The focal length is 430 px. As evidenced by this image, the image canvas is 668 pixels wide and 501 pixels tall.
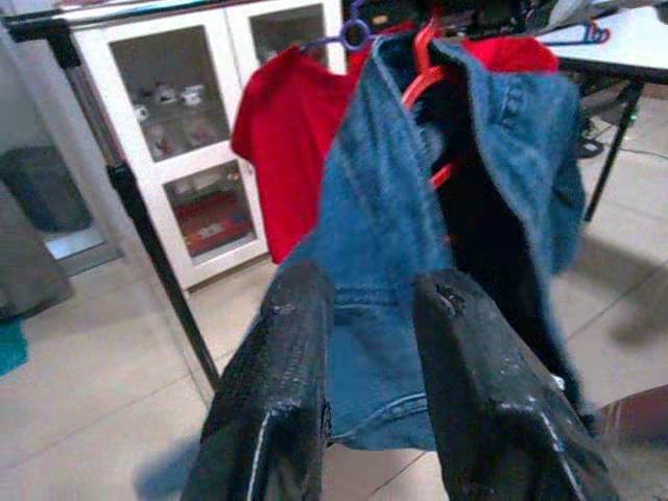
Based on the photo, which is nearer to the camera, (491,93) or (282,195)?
(491,93)

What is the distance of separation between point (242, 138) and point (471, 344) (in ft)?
2.599

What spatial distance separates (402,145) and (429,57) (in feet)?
0.157

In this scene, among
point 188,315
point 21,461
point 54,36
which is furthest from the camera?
point 21,461

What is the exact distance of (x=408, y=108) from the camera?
0.611 ft

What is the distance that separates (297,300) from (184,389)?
1.119 metres

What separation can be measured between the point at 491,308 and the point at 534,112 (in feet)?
0.594

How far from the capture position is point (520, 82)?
217mm

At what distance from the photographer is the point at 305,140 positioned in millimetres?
756

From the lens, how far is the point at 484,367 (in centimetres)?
6.3

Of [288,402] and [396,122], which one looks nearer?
[288,402]

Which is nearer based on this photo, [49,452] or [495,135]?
[495,135]

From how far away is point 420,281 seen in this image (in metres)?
0.088

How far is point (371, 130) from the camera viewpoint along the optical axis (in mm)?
183

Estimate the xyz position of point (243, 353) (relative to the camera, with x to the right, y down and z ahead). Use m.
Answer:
(-0.016, 0.017, 0.069)

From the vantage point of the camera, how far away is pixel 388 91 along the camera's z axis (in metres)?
0.178

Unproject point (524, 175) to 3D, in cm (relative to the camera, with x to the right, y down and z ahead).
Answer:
(9.0, -3.7, 20.7)

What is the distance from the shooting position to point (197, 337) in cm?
72.6

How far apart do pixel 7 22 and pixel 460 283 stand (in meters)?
0.567

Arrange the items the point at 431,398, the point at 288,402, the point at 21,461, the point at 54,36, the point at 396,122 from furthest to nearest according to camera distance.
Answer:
the point at 21,461 > the point at 54,36 > the point at 396,122 > the point at 431,398 > the point at 288,402

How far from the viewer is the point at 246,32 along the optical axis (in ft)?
3.631

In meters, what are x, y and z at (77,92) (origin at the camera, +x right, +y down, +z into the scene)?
(-0.313, -0.190, 0.502)

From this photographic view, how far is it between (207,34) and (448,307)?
118.7cm
